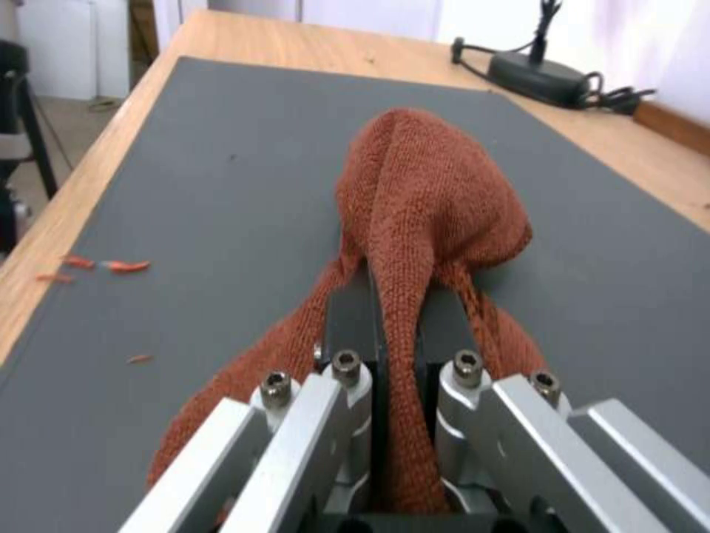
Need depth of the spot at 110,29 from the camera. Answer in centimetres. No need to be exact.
The camera sees the spot at 110,29 at a depth of 235cm.

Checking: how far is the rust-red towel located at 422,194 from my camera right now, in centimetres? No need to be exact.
In camera coordinates, the rust-red towel located at 422,194 has a depth of 12cm.

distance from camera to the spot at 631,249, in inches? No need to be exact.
Along the camera's viewing axis, the spot at 631,249 is 9in out.

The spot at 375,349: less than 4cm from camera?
No

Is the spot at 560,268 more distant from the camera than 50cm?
No

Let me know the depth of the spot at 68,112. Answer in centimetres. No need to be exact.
The depth of the spot at 68,112 is 215cm.

